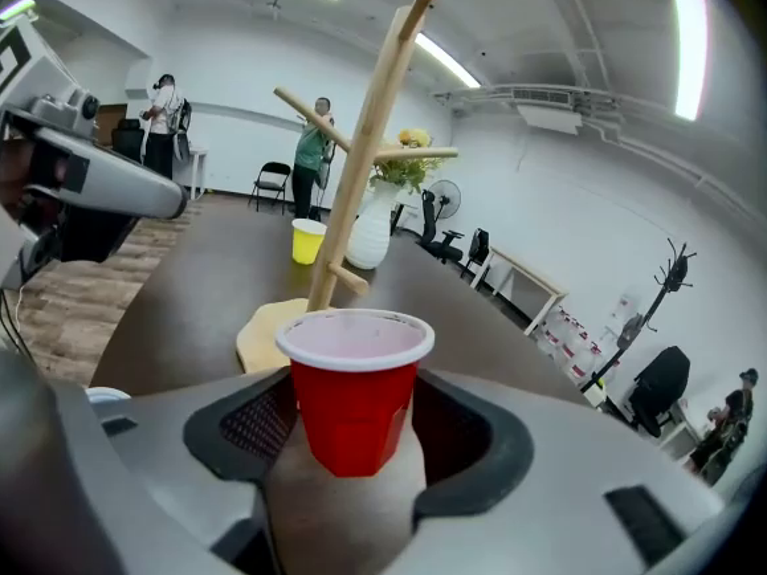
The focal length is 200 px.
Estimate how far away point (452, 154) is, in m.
0.133
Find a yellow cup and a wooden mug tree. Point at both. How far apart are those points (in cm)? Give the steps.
Yellow cup: at (307, 240), depth ≈ 36.1 cm
Wooden mug tree: at (362, 146), depth ≈ 12.2 cm
Offset in the image plane ≈ 9.8 cm
Depth offset = 36.1 - 12.2 = 23.9 cm
Straight-line distance = √(offset in the image plane² + depth offset²) = √(9.8² + 23.9²) = 25.8 cm
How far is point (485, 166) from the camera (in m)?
3.033
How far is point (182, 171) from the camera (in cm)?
242.5
